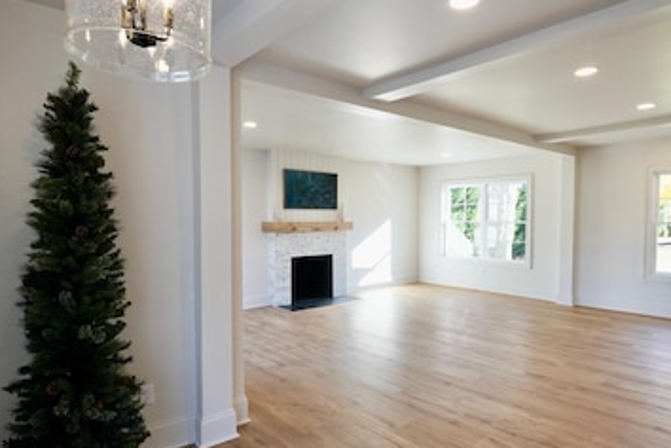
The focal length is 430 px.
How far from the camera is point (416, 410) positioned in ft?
9.81

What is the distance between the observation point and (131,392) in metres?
1.91

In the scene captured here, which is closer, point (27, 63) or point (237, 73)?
point (27, 63)

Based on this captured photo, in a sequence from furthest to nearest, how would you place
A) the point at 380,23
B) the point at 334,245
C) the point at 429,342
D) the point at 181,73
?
the point at 334,245, the point at 429,342, the point at 380,23, the point at 181,73

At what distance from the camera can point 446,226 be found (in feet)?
28.4

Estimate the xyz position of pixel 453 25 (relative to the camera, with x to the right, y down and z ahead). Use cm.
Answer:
(68, -114, 249)

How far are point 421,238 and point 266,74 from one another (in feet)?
21.9

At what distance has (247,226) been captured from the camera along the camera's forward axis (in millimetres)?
6718

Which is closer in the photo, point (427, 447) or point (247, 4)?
point (247, 4)

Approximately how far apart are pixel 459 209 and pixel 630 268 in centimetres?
308

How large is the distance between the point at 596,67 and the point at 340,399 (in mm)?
3134

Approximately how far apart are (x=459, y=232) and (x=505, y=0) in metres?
6.61

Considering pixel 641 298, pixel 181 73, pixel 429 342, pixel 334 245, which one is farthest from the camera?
pixel 334 245

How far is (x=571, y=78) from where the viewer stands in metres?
3.46

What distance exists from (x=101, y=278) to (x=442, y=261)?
25.0 ft

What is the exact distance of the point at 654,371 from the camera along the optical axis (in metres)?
3.78

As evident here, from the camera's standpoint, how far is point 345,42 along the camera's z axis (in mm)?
2709

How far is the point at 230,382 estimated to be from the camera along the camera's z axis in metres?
2.64

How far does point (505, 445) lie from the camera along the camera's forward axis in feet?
8.31

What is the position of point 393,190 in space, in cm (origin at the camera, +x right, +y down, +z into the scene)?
(117, -66, 864)

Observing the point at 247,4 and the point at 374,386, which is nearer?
the point at 247,4

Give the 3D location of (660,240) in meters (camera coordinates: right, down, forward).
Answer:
(4.53, 0.23, 5.90)

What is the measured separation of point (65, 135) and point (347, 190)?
6173mm
